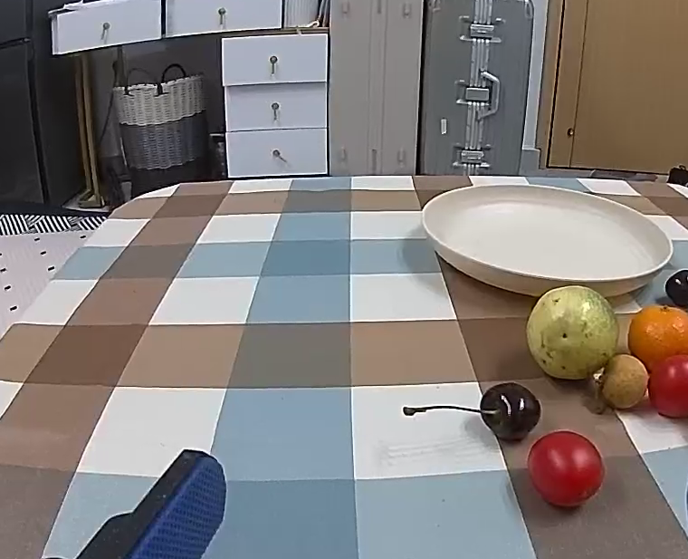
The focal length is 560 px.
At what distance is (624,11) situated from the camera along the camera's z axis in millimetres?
2074

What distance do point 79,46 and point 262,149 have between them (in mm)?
770

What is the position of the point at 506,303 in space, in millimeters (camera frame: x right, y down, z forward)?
(107, 15, 359)

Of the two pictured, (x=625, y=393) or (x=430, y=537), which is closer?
(x=430, y=537)

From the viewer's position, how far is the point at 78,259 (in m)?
0.450

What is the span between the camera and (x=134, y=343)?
13.01 inches

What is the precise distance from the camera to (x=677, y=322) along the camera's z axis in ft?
0.864

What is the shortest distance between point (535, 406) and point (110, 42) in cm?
186.6

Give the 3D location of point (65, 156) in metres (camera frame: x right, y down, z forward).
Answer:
(-1.108, -0.473, 1.955)

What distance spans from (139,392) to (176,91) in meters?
1.706

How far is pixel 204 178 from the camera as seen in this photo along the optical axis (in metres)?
1.970

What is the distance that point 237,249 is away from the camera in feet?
1.483

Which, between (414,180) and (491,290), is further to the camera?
(414,180)

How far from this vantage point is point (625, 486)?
207 mm

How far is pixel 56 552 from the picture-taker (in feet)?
0.626

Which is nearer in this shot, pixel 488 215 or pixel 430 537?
pixel 430 537

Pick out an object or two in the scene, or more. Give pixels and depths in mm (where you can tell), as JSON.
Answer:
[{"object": "cream plate", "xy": [644, 257]}, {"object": "checked cloth", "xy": [291, 361], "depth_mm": 309}, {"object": "green guava", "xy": [571, 332], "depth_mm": 254}, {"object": "dark fridge", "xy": [10, 26]}]

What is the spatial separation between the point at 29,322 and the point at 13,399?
0.093 metres
